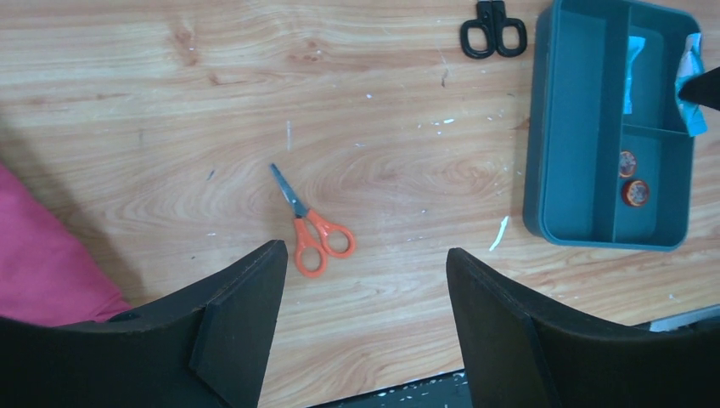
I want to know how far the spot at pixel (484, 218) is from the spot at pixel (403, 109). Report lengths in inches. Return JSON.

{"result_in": 4.5}

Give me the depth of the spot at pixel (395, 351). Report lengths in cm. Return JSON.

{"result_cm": 30.0}

